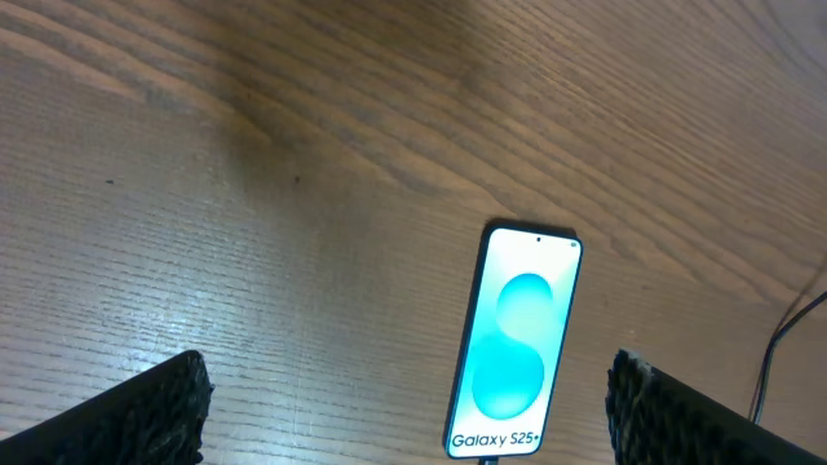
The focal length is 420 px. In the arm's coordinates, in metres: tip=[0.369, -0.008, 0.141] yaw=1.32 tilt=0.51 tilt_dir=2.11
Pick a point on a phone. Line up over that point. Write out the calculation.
Phone: pixel (530, 256)
Where the gripper would land: (317, 267)
Error right in the picture ≈ 0.134 m
Error up in the picture ≈ 0.002 m
Picture right, in the arm's axes = (cos(yaw), sin(yaw)) = (cos(1.32), sin(1.32)) = (0.248, 0.969)
Picture up, in the arm's axes = (-sin(yaw), cos(yaw)) = (-0.969, 0.248)
Move = error right × picture right + error up × picture up = 0.134 × (0.248, 0.969) + 0.002 × (-0.969, 0.248) = (0.031, 0.130) m
Target = tip + move = (0.369, -0.008) + (0.031, 0.130) = (0.400, 0.122) m
Distance to move = √(0.031² + 0.130²) = 0.134 m
Lined up already (within 0.02 m)? 0.134 ≥ 0.02, so no
